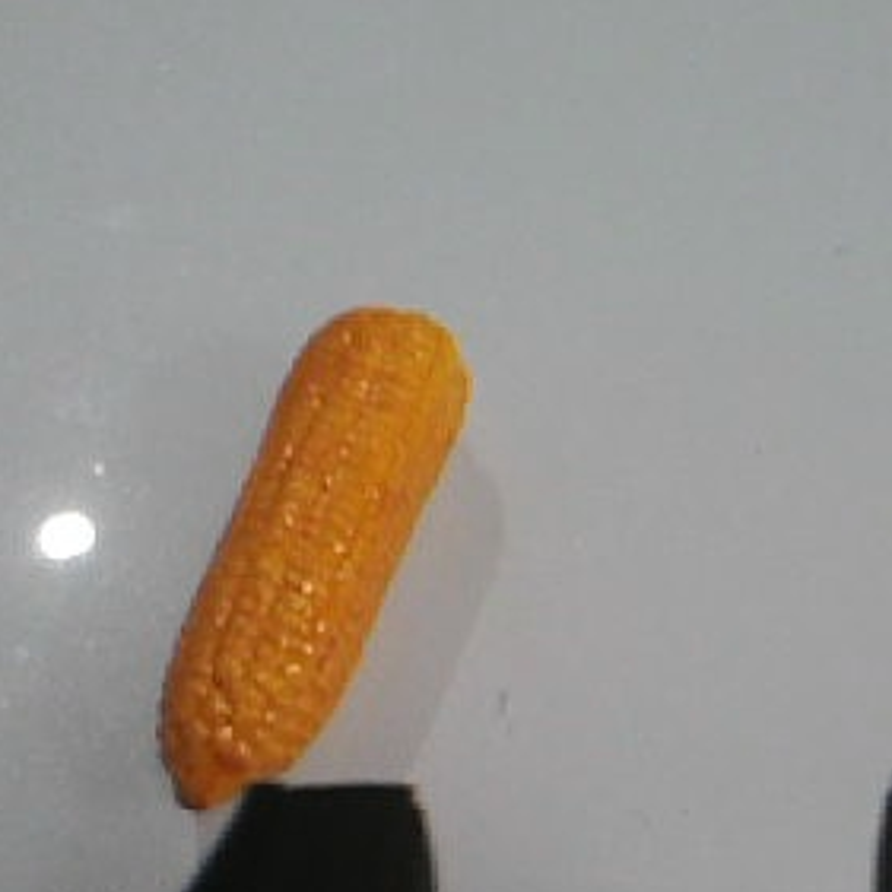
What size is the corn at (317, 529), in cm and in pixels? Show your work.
True span ≈ 12.9 cm
Opposite edges: (198, 805), (412, 313)
Span in the image = √((412 - 198)² + (805 - 313)²) = 537 px
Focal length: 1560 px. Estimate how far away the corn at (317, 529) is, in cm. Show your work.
Depth = focal length × true span / span in the image = 1560 × 12.9 / 537 = 37.5 cm
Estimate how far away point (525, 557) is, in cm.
40.9
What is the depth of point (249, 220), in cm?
46.2
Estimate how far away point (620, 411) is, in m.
0.44
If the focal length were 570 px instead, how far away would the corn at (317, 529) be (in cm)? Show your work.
Depth = focal length × true span / span in the image = 570 × 12.9 / 537 = 13.7 cm
